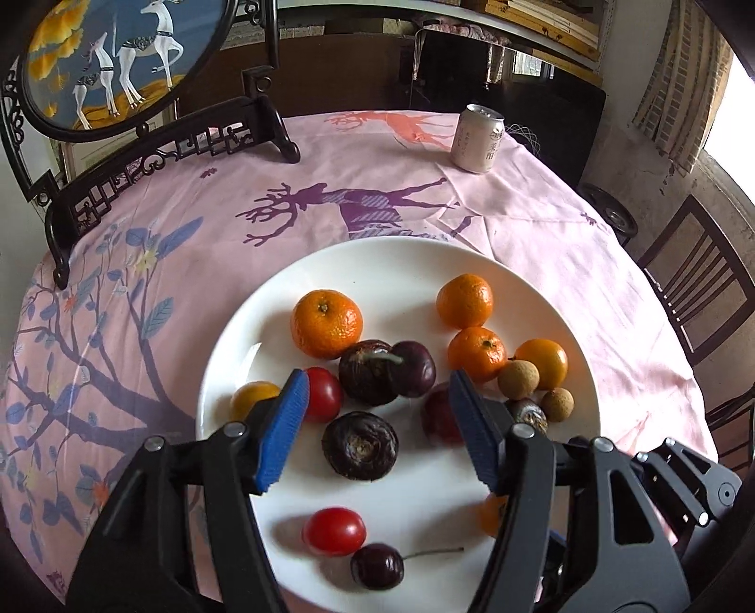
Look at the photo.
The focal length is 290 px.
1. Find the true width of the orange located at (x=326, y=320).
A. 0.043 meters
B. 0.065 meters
A
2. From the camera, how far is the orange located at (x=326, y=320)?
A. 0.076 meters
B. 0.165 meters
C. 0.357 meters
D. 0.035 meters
B
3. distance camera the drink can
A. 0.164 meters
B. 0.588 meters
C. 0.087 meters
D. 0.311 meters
D
